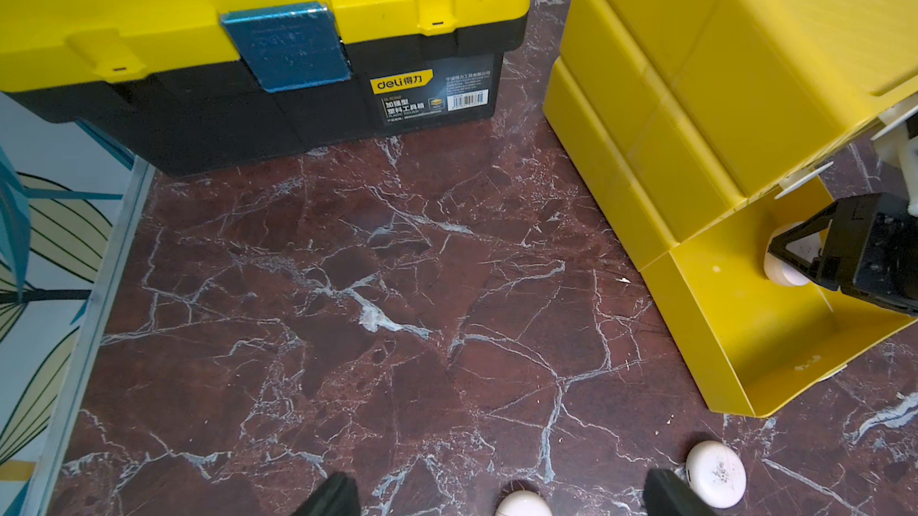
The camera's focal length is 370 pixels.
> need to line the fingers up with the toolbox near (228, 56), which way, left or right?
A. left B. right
A.
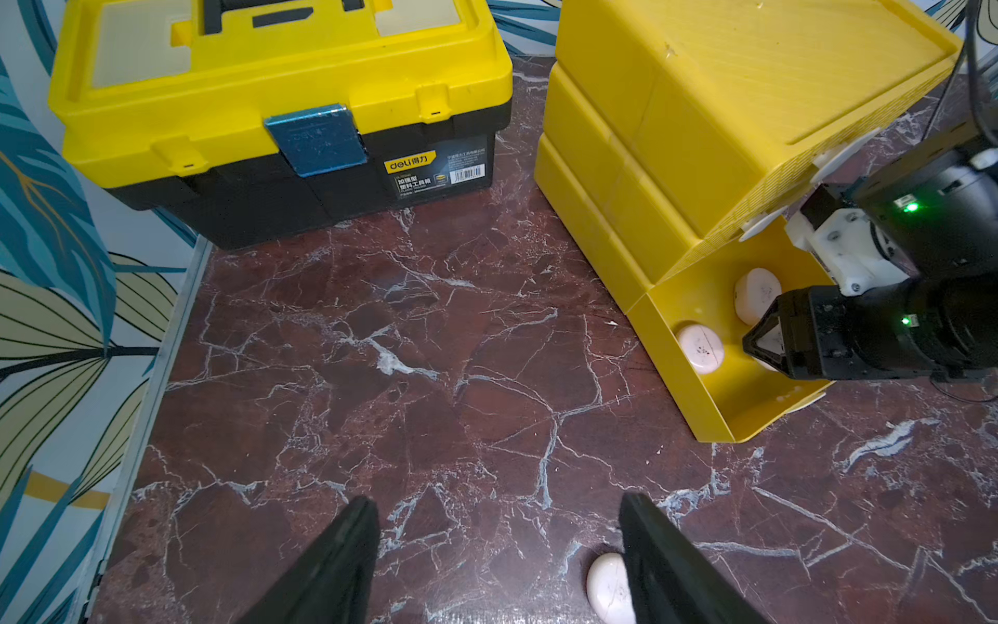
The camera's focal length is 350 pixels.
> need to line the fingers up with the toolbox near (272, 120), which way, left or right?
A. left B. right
A.
